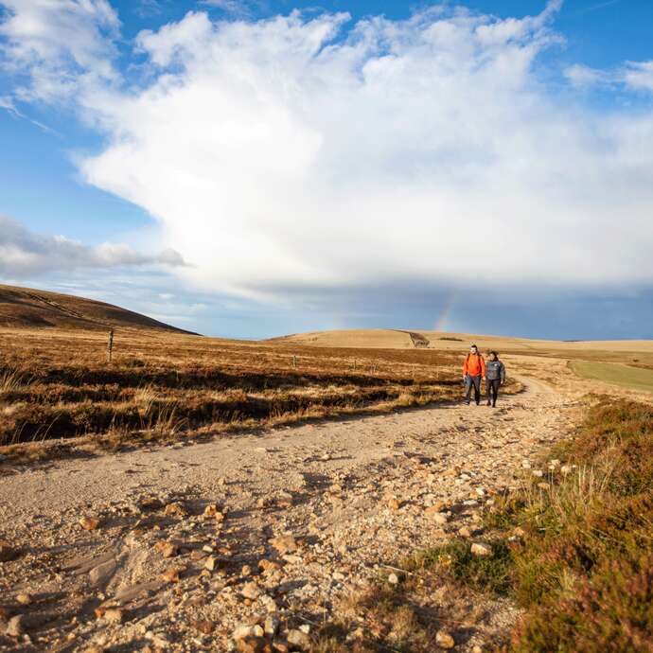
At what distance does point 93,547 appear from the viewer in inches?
202

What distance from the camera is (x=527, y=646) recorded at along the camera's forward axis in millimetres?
3445

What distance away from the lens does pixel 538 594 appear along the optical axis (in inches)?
167

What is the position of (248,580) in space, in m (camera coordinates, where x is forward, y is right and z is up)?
(4.62, -0.80, -2.62)

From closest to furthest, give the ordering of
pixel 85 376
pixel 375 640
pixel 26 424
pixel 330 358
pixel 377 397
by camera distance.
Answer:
pixel 375 640 < pixel 26 424 < pixel 85 376 < pixel 377 397 < pixel 330 358

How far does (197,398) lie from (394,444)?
7.33 metres

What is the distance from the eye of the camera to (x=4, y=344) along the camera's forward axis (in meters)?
37.2

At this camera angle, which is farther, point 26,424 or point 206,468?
point 26,424

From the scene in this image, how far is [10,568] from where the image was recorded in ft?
14.8

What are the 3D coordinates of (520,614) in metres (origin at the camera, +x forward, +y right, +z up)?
(4.11, 1.77, -2.64)

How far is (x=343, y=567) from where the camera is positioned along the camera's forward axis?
16.1ft

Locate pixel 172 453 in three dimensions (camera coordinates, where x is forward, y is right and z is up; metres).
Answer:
(9.50, -3.26, -2.70)

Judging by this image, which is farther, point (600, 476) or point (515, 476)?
point (515, 476)

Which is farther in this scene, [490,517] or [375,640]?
[490,517]

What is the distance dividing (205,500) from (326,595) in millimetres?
3098

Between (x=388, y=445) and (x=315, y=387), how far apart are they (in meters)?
12.4

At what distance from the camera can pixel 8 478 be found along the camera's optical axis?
714cm

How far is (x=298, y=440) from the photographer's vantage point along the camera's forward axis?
11617 mm

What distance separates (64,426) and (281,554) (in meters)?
8.55

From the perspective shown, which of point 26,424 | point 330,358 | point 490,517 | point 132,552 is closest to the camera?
point 132,552

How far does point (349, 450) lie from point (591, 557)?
6543 millimetres

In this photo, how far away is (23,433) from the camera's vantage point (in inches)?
405

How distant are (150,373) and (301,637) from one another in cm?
1879
